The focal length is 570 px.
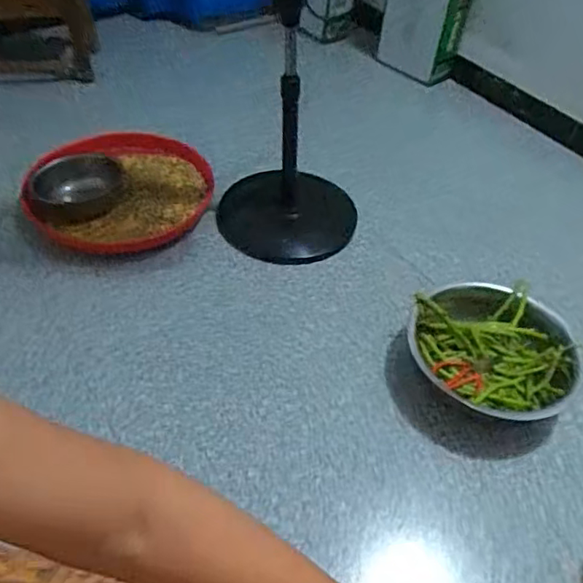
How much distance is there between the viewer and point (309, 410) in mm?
1075

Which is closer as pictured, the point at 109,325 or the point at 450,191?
the point at 109,325

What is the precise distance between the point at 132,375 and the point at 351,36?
52.37 inches

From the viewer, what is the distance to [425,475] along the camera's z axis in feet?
3.303

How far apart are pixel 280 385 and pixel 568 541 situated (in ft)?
1.821

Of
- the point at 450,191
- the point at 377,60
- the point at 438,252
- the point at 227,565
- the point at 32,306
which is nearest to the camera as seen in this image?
the point at 227,565

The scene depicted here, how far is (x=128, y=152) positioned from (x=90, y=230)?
27.6 centimetres

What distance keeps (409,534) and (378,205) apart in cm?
82.8

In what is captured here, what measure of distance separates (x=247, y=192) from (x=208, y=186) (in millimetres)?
112

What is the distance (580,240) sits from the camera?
154.1 cm

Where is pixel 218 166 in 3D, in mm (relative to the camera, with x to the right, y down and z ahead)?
(-214, -366, 1661)

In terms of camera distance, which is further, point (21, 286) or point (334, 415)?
point (21, 286)

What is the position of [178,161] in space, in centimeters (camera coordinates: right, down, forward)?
(-29.0, -33.5, 146.4)

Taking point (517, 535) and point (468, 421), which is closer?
point (517, 535)

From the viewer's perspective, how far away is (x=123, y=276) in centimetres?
124.8

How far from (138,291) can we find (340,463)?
0.558 metres

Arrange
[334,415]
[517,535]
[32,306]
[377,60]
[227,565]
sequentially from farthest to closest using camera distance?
[377,60] → [32,306] → [334,415] → [517,535] → [227,565]

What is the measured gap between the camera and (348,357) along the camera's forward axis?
1171mm

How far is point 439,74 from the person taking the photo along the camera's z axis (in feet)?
6.064

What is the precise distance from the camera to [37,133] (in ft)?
5.350

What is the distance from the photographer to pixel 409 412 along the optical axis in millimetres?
1086

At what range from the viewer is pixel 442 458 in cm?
103.0

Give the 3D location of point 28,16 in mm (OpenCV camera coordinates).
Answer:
(-723, -755, 1553)
